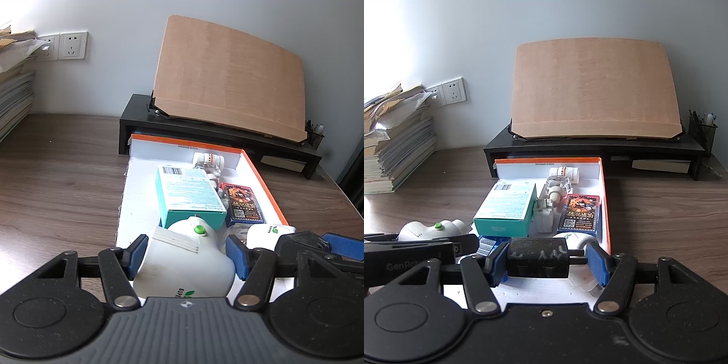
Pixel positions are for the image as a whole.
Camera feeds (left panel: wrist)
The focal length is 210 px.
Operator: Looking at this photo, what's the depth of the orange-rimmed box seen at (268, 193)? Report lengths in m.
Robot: 0.309
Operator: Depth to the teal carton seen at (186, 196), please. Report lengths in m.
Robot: 0.235
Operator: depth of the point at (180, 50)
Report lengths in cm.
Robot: 39.1
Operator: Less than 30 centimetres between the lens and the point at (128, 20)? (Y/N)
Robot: N
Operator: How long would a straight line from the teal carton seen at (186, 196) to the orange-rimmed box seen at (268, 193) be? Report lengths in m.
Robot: 0.151
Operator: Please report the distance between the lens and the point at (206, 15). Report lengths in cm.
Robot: 40.9
